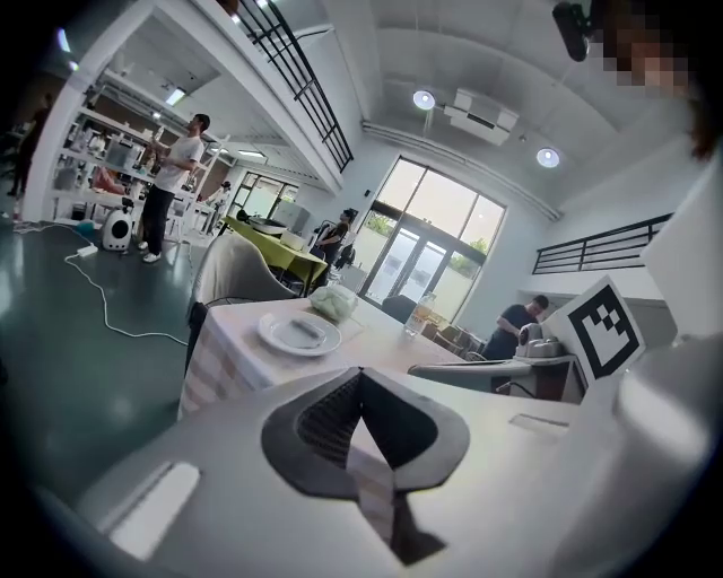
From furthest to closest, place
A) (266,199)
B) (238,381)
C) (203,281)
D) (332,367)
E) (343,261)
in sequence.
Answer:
(266,199) → (343,261) → (203,281) → (332,367) → (238,381)

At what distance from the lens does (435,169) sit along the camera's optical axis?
13.608ft

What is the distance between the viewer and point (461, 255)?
4170 mm

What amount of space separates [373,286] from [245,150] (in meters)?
5.21

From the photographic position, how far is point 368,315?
64.0 centimetres

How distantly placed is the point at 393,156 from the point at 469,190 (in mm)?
2415

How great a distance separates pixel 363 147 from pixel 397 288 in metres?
4.42

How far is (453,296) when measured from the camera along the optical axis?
422.9 centimetres

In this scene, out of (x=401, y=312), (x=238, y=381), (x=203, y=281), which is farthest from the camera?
(x=401, y=312)

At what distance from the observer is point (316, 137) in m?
2.70

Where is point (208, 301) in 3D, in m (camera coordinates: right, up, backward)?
(-0.562, -0.057, -0.502)

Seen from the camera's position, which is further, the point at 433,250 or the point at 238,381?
the point at 433,250

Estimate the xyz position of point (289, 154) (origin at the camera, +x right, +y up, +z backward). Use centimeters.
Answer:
(-167.5, 310.6, -322.5)

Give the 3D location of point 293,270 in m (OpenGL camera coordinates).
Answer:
(-0.746, 0.176, -1.785)

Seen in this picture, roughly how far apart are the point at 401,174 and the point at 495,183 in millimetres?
2740

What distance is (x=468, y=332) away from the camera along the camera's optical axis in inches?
139.79

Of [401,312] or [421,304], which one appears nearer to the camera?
[421,304]

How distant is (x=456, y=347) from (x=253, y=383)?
12.633ft

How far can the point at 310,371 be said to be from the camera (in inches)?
8.74

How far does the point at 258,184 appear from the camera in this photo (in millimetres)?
4926

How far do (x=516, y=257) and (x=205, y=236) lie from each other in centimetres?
793.8

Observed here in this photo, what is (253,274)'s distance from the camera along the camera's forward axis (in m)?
0.69
